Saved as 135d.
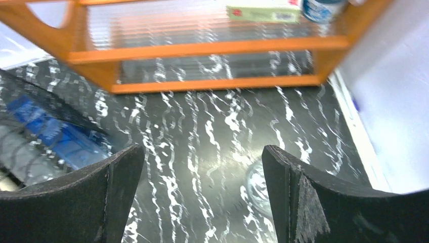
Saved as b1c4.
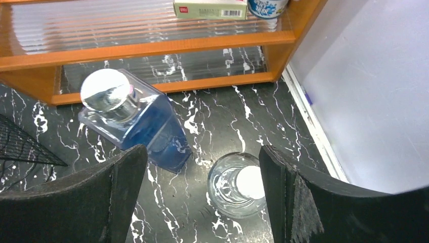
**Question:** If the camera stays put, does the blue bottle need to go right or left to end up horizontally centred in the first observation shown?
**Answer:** left

